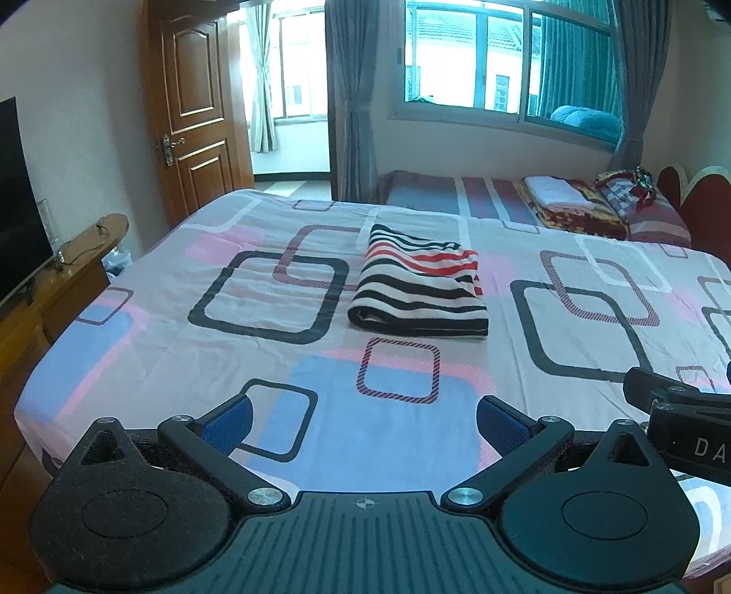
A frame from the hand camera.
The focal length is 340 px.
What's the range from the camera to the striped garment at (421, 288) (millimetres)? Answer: About 528 millimetres
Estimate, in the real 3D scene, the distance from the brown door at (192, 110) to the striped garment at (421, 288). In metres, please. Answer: About 1.970 metres
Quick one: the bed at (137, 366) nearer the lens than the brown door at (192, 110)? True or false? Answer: True
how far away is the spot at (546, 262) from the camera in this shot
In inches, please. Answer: About 26.9 inches
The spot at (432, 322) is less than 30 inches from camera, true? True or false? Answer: True
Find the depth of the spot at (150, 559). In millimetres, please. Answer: About 37 millimetres
